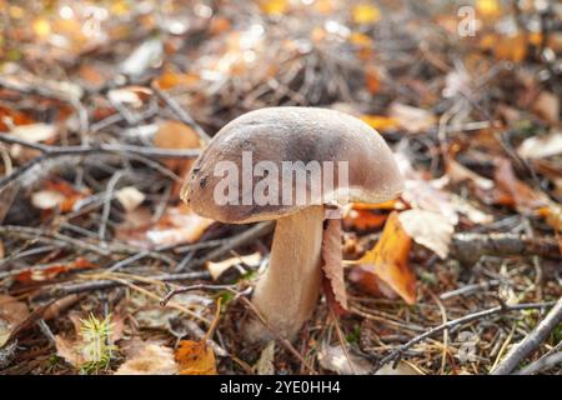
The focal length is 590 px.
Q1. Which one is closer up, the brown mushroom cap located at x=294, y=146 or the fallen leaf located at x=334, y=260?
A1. brown mushroom cap

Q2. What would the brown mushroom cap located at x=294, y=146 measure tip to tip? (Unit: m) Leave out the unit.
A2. 0.085

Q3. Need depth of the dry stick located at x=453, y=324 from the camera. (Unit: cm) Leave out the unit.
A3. 27.7

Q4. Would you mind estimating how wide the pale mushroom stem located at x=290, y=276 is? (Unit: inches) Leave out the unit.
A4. 1.0

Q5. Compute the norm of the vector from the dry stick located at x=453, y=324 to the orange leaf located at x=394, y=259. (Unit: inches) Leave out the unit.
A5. 2.0

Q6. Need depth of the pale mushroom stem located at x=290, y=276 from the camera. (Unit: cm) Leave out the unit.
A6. 28.2

